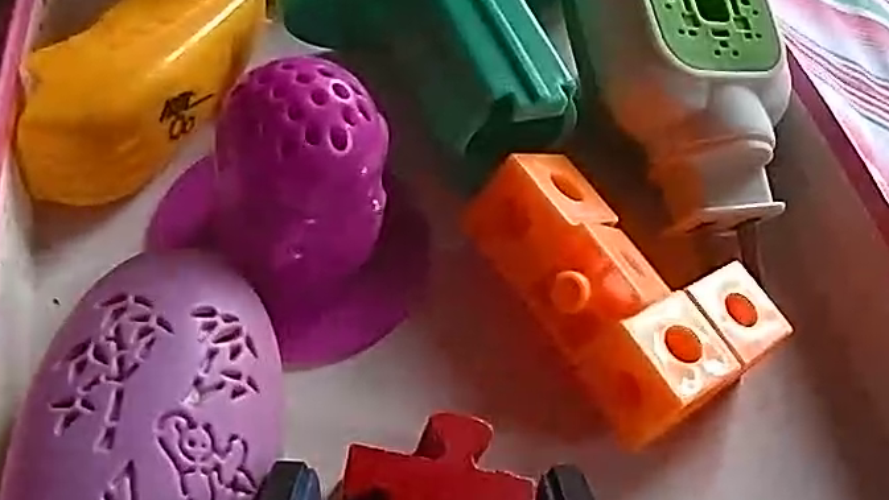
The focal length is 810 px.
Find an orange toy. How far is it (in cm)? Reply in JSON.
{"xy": [645, 348], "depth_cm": 14.0}
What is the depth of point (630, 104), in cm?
17.4
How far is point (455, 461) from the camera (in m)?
0.130
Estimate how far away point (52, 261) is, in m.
0.155
